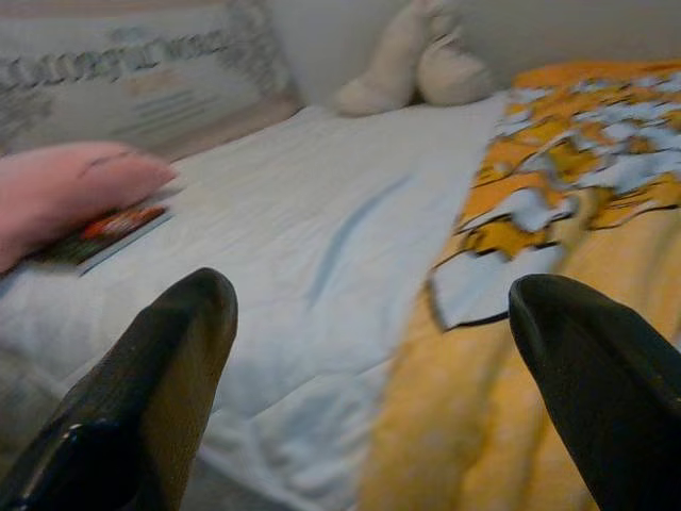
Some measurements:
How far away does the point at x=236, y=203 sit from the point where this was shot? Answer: The camera is 76.2 centimetres from the point at x=236, y=203.
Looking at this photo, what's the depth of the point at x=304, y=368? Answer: About 37.1 centimetres.
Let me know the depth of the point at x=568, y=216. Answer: Close to 42.3 centimetres.
